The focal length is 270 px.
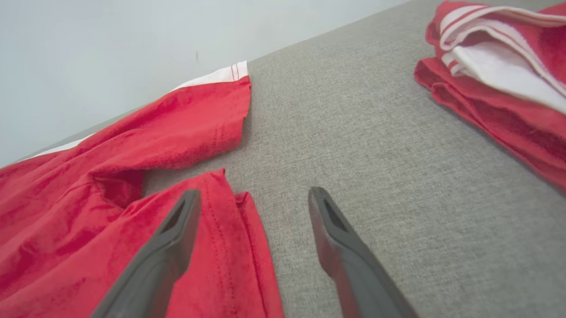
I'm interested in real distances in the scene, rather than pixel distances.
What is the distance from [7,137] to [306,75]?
70.7 cm

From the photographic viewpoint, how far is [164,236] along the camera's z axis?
0.260 feet

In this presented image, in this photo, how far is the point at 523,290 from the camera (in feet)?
0.318

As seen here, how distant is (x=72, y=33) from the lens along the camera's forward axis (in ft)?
1.568

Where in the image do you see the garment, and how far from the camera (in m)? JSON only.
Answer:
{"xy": [76, 217], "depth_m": 0.147}

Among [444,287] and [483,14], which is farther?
[483,14]

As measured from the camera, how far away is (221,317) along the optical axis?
0.112 meters

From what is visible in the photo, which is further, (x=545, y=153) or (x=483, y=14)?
(x=483, y=14)

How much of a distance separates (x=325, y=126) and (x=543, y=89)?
0.110 meters

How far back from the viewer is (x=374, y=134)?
0.568ft

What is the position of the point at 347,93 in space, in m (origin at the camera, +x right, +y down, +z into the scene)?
(0.049, -0.050, 0.217)

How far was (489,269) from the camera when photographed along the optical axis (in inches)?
4.11

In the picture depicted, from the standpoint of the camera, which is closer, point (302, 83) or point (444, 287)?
point (444, 287)

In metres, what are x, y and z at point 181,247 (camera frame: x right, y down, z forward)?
(-0.032, 0.027, 0.080)

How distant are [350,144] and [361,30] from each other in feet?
0.666

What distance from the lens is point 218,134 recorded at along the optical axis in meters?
0.190

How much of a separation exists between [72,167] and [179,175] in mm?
119

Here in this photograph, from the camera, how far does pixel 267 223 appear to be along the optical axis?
146 mm
